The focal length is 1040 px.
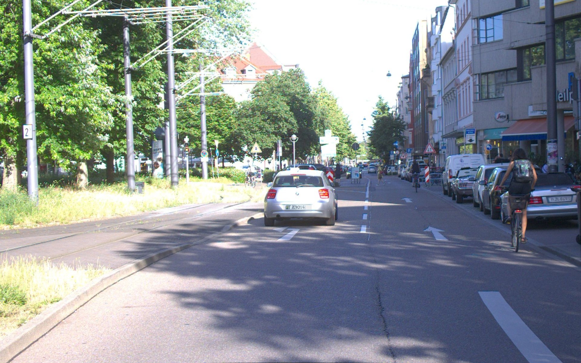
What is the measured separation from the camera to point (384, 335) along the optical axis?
948cm

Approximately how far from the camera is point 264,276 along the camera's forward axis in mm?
14418

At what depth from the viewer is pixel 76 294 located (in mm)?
11674

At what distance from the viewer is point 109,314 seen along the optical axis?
10.7 metres

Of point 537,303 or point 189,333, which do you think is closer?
point 189,333

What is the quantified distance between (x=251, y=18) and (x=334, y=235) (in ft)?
166

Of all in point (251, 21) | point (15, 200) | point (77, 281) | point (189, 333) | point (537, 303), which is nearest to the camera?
point (189, 333)

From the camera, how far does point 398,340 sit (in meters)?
9.12

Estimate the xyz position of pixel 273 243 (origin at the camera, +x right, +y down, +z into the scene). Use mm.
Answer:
(-293, 1287, 20444)

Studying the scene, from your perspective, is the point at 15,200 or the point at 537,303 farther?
the point at 15,200

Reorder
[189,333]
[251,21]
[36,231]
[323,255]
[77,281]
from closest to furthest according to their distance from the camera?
[189,333]
[77,281]
[323,255]
[36,231]
[251,21]

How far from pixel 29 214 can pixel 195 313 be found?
16.8 metres

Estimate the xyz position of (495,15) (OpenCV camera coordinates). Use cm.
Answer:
(1454, -1130, 7284)

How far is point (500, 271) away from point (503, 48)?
5816cm

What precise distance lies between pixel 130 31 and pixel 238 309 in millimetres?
35571

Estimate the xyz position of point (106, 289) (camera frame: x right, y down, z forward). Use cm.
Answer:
(-218, 134, 1243)

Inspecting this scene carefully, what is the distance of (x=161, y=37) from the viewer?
144 ft

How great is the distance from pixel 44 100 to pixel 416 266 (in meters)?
16.6

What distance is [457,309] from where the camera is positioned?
1103 cm

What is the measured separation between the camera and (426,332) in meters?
9.55

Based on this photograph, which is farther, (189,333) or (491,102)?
(491,102)

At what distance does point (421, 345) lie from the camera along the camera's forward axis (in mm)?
8897

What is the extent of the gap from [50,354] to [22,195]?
20.5m
